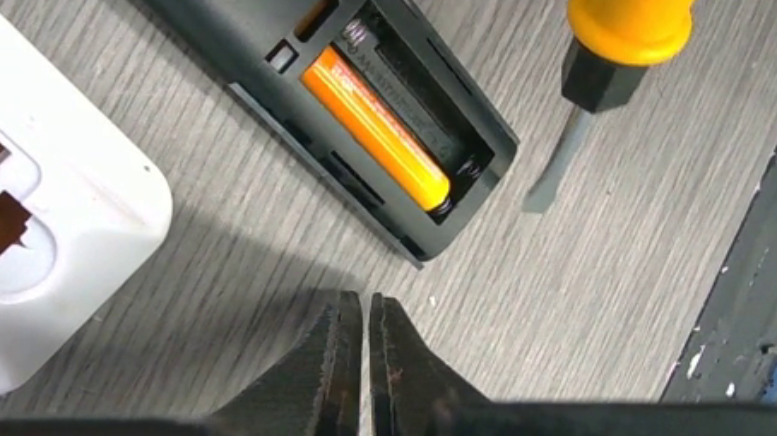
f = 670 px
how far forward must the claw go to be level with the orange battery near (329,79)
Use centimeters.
2.2
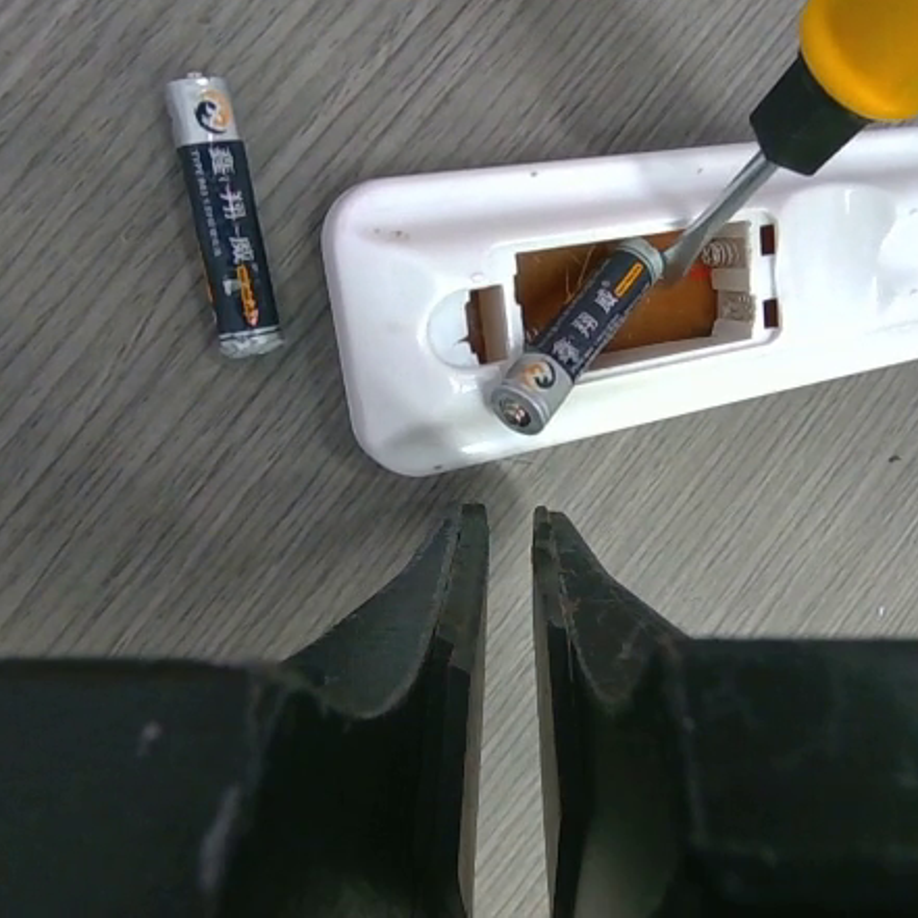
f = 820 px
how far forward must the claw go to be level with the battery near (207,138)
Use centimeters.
2.8
